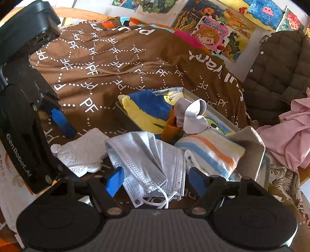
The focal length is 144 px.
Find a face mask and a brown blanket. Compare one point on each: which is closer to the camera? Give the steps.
Face mask: pixel (151, 159), depth ≈ 16.4 cm
Brown blanket: pixel (116, 64), depth ≈ 38.8 cm
Depths: 16.4 < 38.8
Answer: face mask
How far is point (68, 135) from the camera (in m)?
0.20
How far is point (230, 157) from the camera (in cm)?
19.9
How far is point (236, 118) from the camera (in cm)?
43.2
